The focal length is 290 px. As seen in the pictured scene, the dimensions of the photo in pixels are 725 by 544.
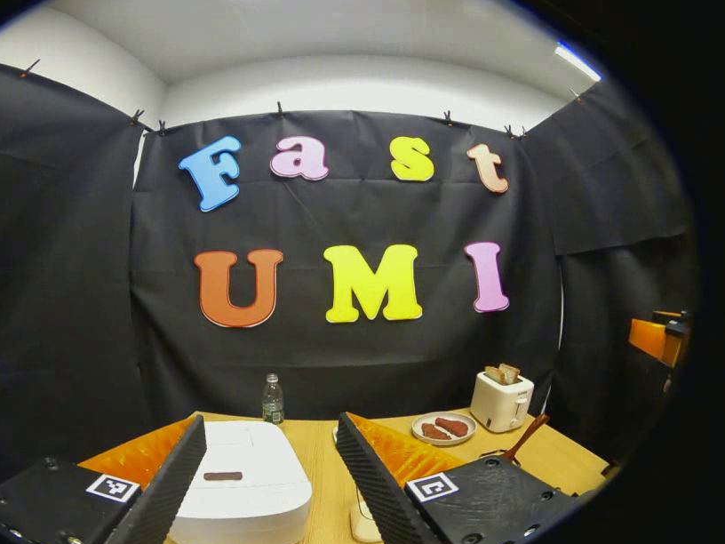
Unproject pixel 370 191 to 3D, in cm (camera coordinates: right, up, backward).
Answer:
(4.4, 36.2, -110.1)

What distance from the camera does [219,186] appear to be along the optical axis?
97.5 cm

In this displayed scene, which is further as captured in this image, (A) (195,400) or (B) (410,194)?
(B) (410,194)

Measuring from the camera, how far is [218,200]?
96.8 centimetres

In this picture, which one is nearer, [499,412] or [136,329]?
[499,412]

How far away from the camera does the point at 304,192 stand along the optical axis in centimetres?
105.6

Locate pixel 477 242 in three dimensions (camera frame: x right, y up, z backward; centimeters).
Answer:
(48.8, 14.4, -111.5)

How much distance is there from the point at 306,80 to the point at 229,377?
1959 millimetres

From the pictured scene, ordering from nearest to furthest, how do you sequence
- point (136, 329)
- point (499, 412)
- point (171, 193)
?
point (499, 412), point (136, 329), point (171, 193)

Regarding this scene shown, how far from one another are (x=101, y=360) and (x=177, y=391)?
342 millimetres

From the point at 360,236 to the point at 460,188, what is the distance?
20.59 inches

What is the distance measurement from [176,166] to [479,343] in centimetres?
148.9

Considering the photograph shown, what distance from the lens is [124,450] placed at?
0.062 metres

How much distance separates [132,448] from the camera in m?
0.066

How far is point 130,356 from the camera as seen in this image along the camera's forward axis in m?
0.728

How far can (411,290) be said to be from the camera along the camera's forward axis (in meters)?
1.053

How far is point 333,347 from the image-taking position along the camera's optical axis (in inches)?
37.97

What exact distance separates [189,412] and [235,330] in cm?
44.8

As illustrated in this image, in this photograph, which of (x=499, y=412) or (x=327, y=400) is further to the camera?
(x=327, y=400)

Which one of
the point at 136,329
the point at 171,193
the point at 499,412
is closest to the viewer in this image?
the point at 499,412

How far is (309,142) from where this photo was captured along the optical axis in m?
1.080

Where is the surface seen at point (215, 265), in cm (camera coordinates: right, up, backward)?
(-53.1, 3.5, -93.3)

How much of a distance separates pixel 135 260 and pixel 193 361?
0.507 metres
